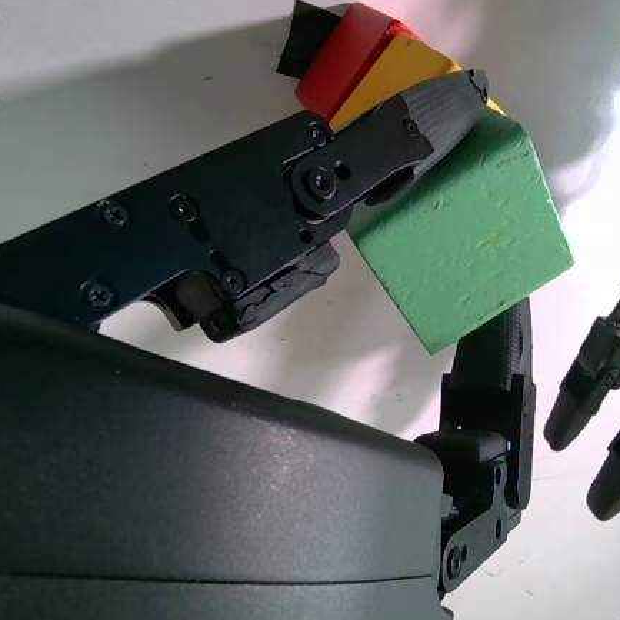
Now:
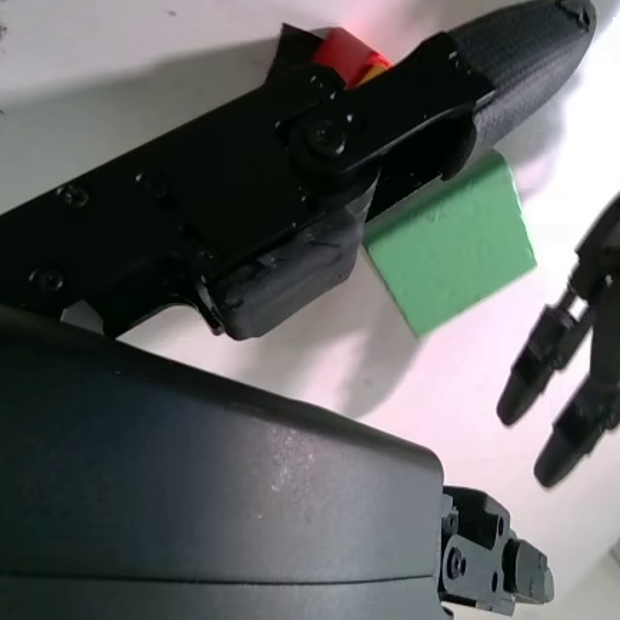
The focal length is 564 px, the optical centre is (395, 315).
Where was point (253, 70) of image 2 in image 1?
[264, 53]
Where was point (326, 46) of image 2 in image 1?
[343, 24]
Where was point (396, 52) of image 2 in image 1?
[423, 31]
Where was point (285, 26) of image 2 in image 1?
[298, 3]
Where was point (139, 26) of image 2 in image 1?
[139, 7]
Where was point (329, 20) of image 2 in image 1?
out of view
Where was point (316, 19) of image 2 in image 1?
out of view
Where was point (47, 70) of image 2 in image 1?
[42, 58]
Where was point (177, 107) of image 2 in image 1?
[185, 98]
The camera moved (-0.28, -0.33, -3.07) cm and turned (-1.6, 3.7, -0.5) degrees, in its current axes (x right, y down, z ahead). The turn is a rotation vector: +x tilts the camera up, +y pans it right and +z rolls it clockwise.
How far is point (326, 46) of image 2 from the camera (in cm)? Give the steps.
Match in image 1: (343, 24)
Lens distortion: small
With the camera's turn undone = (343, 24) rotated by (1.6, -3.7, 0.5) degrees = (308, 1)
Parallax in y = 1 - 46 = -45 px
Pixels from centre = 1 - 315 = -314 px
Depth = (focal length · move down - pixels from centre · move ahead) / parallax = (564 · (-0.33) - (-314) · (-3.07)) / (-45) = (-186.12 - 963.98) / (-45) = -1150.1 / (-45) = 25.6 cm
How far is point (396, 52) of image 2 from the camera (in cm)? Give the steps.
Match in image 1: (423, 31)
Lens distortion: small
With the camera's turn undone = (423, 31) rotated by (1.6, -3.7, 0.5) degrees = (389, 11)
Parallax in y = 11 - 52 = -41 px
Pixels from centre = 11 - 315 = -304 px
Depth = (focal length · move down - pixels from centre · move ahead) / parallax = (564 · (-0.33) - (-304) · (-3.07)) / (-41) = (-186.12 - 933.28) / (-41) = -1119.4 / (-41) = 27.3 cm
